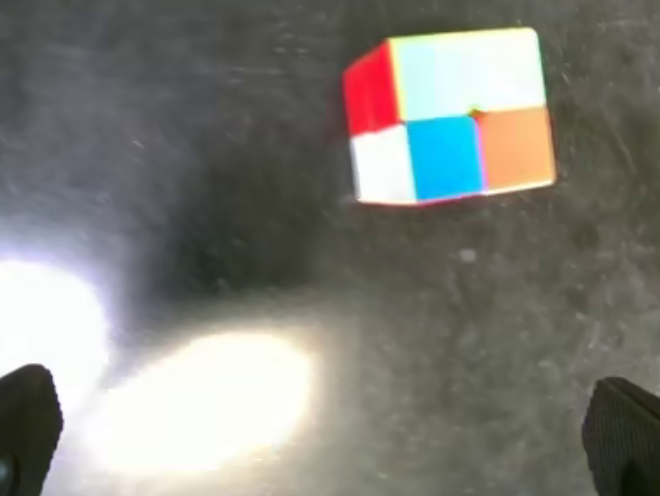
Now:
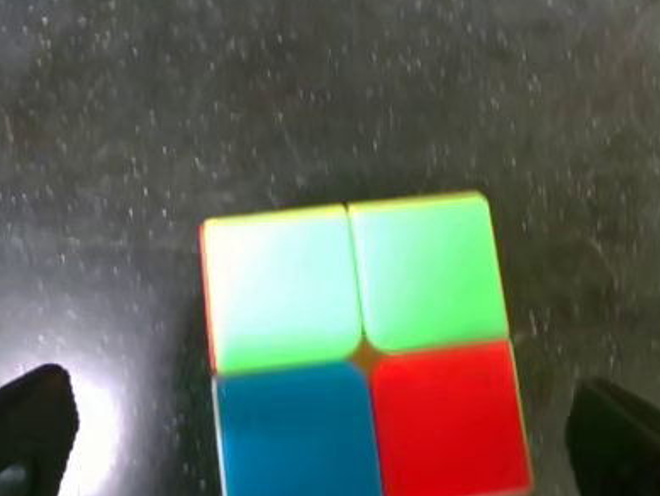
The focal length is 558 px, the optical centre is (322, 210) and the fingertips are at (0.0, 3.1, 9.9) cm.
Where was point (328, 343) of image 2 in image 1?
[457, 106]
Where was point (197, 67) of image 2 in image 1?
out of view
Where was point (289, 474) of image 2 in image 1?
[441, 171]
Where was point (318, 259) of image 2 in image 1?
[454, 60]
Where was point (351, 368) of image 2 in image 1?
[468, 119]
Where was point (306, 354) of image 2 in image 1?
[447, 111]
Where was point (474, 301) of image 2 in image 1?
[528, 86]
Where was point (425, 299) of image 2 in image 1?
[503, 85]
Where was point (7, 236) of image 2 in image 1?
[196, 66]
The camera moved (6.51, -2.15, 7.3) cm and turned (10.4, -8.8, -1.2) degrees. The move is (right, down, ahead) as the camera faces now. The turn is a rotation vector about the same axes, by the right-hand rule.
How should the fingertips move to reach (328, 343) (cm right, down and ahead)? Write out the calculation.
Match in image 1: (457, 106)
Lens distortion: small
With the camera's turn undone = (457, 106) rotated by (-10.4, 8.8, 1.2) degrees = (550, 210)
Disparity in x = 550 - 328 = 222 px
Pixels from centre = 550 - 322 = 228 px
Depth = (focal length * move right - pixels from centre * move ahead) / disparity = (558 * 6.51 - 228 * 7.3) / 222 = (3632.58 - 1664.4) / 222 = 1968.18 / 222 = 8.9 cm
Right of the camera = (x - centre x) * depth / focal length = (328 - 322) * 8.9 / 558 = 0.1 cm
Down from the camera = (y - centre y) * depth / focal length = (343 - 210) * 8.9 / 558 = 2.1 cm
From the fingertips = (right, down, depth) - fingertips = (0.1, 2.1, 8.9) - (0.0, 3.1, 9.9) = (0.1, -1.0, -1.0) cm
Would closing now pinch that exact spot? maybe
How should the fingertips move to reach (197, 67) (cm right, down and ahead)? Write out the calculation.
Match in image 1: out of view, so can't triangulate
Depth ~ 14.6 cm
Right of the camera = (x - centre x) * depth / focal length = (197 - 322) * 14.6 / 558 = -3.3 cm
Down from the camera = (y - centre y) * depth / focal length = (67 - 210) * 14.6 / 558 = -3.7 cm
From the fingertips = (right, down, depth) - fingertips = (-3.3, -3.7, 14.6) - (0.0, 3.1, 9.9) = (-3.3, -6.8, 4.7) cm
Would closing now pinch that exact spot? no
